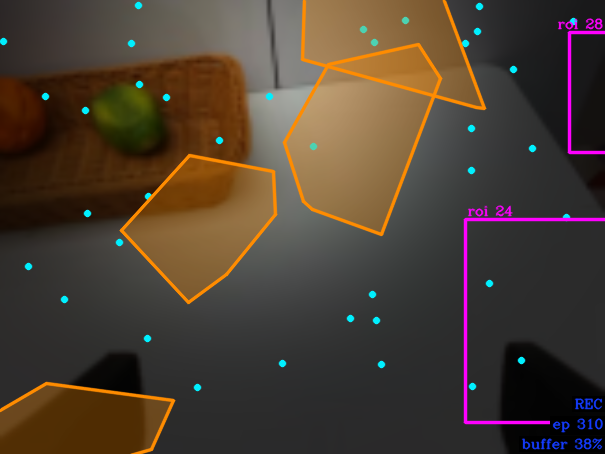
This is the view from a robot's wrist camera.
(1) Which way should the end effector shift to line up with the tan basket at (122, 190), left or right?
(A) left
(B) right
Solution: A
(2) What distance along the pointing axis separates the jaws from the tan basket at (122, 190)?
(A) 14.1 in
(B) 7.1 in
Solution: A
